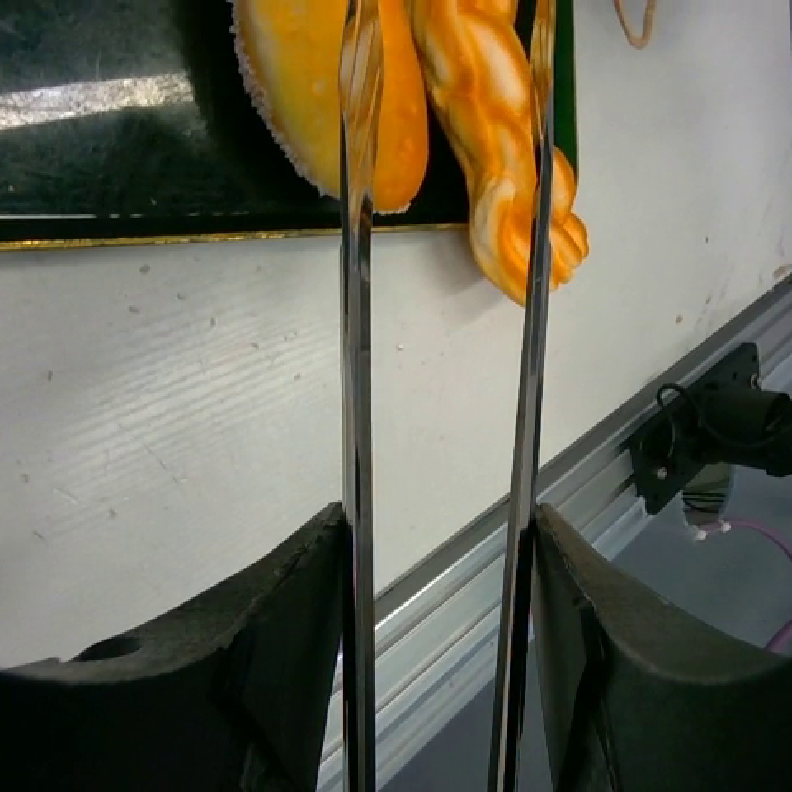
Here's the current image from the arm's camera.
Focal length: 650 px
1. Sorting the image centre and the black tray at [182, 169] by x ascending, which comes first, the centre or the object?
the object
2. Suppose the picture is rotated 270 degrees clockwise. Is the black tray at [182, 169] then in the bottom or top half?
bottom
